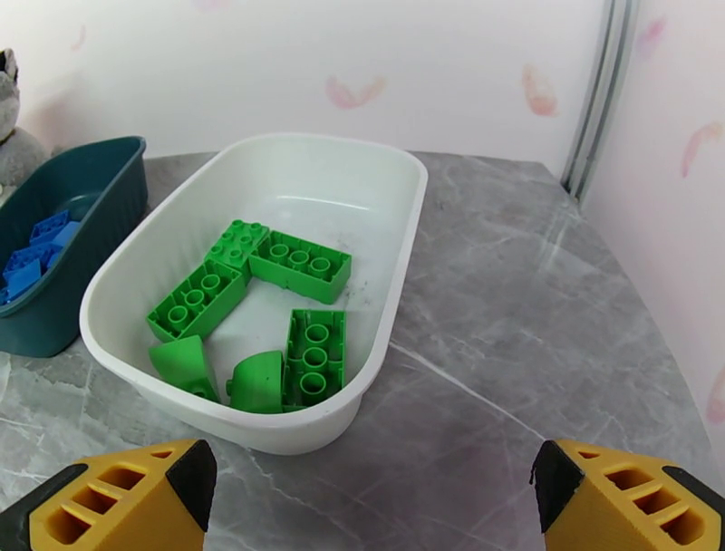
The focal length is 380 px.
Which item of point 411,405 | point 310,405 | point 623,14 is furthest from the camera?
point 623,14

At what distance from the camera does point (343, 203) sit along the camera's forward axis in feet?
1.080

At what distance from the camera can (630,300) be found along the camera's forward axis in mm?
281

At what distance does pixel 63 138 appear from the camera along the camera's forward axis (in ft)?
1.201

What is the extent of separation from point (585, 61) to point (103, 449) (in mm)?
587

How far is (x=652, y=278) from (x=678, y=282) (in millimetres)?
41

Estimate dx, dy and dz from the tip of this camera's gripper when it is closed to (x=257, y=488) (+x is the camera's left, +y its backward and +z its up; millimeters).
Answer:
(59, -72, -55)

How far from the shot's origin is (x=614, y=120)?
35.7 centimetres

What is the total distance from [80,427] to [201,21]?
15.68 inches

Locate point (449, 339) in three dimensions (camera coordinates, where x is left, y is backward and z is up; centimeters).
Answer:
(-4.9, -24.1, -3.9)

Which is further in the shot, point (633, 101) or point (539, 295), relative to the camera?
point (633, 101)

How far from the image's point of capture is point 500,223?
34.4 centimetres

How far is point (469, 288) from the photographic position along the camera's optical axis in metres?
0.278

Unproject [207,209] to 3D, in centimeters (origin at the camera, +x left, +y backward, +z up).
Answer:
(12.2, -26.3, 5.1)

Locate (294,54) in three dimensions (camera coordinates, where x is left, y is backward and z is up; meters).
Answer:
(0.083, -0.354, 0.240)

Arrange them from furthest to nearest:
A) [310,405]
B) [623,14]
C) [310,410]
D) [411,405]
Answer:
[623,14]
[411,405]
[310,405]
[310,410]

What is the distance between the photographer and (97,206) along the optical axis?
0.709 feet

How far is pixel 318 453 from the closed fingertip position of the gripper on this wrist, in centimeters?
10.3

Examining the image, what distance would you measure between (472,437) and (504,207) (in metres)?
0.248

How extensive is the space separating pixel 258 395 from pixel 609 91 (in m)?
0.472

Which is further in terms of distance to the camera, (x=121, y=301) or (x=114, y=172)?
(x=114, y=172)

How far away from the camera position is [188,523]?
0.225 feet

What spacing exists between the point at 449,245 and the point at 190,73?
1.125 ft

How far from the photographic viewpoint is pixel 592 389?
21.5cm

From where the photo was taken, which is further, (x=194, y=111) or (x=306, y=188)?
(x=194, y=111)

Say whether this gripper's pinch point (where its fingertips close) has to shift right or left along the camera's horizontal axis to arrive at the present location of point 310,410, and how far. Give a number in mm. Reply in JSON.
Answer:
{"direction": "left", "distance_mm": 24}

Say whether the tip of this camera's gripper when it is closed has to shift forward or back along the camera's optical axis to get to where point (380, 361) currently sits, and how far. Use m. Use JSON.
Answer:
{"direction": "forward", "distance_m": 0.058}
